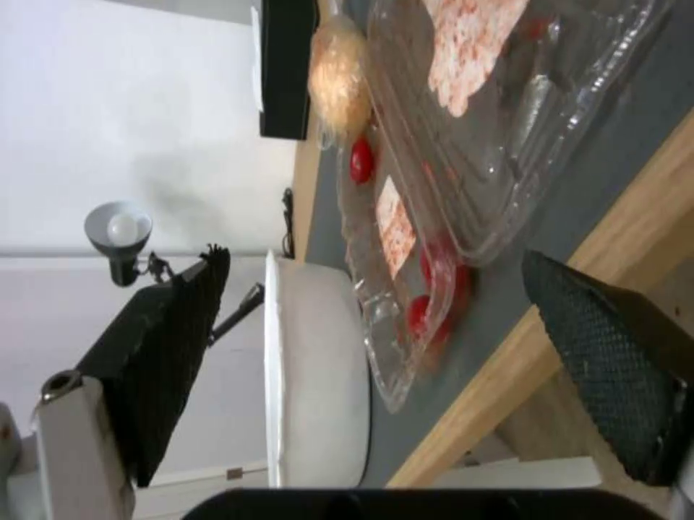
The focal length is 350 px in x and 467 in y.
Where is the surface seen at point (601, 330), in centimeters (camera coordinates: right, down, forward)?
(6.2, 1.3, 8.5)

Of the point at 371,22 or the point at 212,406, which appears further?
the point at 212,406

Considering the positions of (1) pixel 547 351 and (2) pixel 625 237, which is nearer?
(2) pixel 625 237

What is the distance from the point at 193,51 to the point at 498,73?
28.77 inches

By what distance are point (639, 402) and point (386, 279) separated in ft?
0.682

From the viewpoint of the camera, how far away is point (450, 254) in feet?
0.654

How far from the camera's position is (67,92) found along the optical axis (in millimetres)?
724

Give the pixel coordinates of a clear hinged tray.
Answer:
(463, 145)

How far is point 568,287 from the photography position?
98 mm

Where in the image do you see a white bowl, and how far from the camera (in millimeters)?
(318, 369), 324 millimeters

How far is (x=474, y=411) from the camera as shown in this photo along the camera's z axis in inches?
7.74

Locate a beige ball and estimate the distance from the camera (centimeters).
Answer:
(339,73), 32.7 centimeters

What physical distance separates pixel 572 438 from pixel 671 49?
1066 millimetres

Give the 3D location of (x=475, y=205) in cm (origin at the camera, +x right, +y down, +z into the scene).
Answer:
(7.1, -2.2, 19.4)

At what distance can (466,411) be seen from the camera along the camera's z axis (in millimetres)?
203

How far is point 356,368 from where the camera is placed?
339mm

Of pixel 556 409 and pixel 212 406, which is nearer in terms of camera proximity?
pixel 556 409

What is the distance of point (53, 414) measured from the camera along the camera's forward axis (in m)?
0.066

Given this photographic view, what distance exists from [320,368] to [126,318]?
249 millimetres

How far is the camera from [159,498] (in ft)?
3.119
